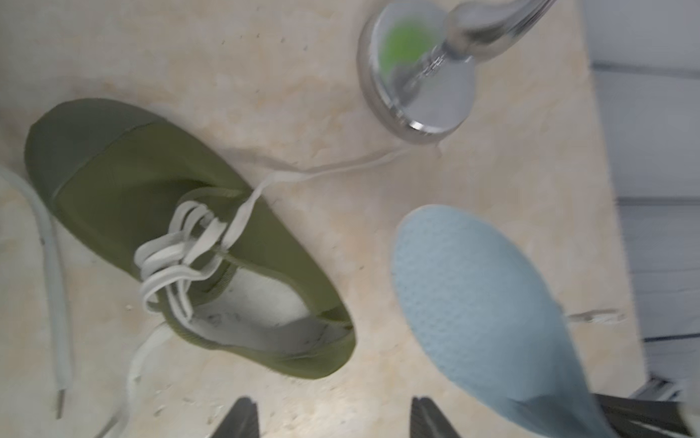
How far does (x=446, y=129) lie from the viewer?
0.373 metres

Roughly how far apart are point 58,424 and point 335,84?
0.337 meters

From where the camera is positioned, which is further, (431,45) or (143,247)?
(431,45)

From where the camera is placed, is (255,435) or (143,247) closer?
(255,435)

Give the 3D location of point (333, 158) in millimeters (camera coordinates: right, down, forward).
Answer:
(-17, -55, 331)

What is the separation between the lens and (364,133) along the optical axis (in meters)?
0.351

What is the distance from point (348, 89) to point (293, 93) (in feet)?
0.199

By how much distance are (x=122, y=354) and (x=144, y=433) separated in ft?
0.183

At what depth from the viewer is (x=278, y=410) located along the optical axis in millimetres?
285

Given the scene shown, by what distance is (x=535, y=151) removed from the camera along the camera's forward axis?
0.483m

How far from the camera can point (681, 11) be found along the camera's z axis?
0.514 metres

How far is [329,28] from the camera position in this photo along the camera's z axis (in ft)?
1.116

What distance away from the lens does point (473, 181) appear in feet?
1.382

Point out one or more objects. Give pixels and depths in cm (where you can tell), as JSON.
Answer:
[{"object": "light blue insole", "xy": [474, 305]}, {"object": "olive green shoe", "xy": [198, 238], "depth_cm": 19.8}]

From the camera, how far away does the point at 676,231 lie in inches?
22.18

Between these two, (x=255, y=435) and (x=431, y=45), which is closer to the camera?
(x=255, y=435)

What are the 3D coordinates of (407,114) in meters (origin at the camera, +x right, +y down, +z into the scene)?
(0.058, -0.099, 0.349)

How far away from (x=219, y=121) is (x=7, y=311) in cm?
19.1
